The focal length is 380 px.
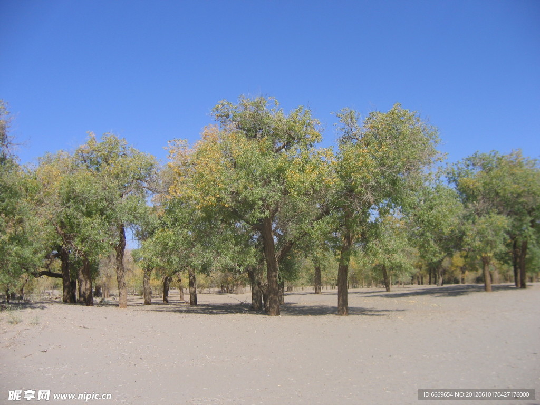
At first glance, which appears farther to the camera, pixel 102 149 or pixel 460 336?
pixel 102 149

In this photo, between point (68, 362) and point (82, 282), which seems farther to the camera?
point (82, 282)

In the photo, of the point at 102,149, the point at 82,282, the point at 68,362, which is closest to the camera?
the point at 68,362

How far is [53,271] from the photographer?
34625 mm

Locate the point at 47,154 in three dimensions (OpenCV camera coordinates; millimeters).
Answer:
(-13766, -2981, 23391)

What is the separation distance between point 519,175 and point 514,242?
298 inches

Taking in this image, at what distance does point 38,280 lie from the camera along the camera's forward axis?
127 feet

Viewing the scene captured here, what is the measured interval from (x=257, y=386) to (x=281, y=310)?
659 inches

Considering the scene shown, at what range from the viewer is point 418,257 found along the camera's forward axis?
41688mm

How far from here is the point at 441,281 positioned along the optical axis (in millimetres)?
47844

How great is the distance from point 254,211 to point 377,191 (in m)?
5.21

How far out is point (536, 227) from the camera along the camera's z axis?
28.8m

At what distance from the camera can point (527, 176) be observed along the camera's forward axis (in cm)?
2594

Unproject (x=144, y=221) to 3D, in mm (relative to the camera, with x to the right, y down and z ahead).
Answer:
(-7139, 1097, 21578)

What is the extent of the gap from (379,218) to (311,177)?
4.07m

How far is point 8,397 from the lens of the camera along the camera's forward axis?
6055mm

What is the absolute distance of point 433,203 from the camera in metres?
16.1

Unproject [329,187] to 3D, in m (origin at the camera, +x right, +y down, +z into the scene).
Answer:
(2.45, -0.62, 15.51)

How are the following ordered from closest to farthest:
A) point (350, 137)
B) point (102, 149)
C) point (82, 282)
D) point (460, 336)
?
point (460, 336)
point (350, 137)
point (102, 149)
point (82, 282)

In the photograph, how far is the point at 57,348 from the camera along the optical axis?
9516 millimetres

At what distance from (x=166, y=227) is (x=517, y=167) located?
80.9ft

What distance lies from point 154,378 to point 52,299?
33.9m
